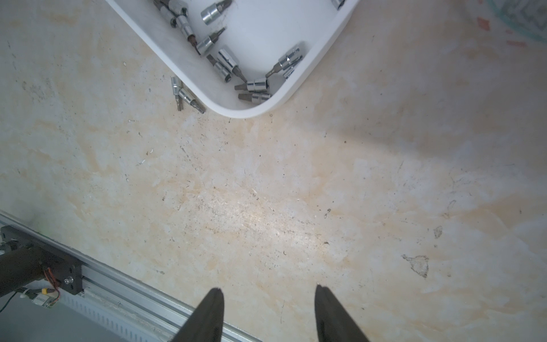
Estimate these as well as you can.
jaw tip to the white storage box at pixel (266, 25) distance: 21.6 cm.
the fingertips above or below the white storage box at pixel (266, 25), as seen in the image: Below.
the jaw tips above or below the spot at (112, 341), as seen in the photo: Above.
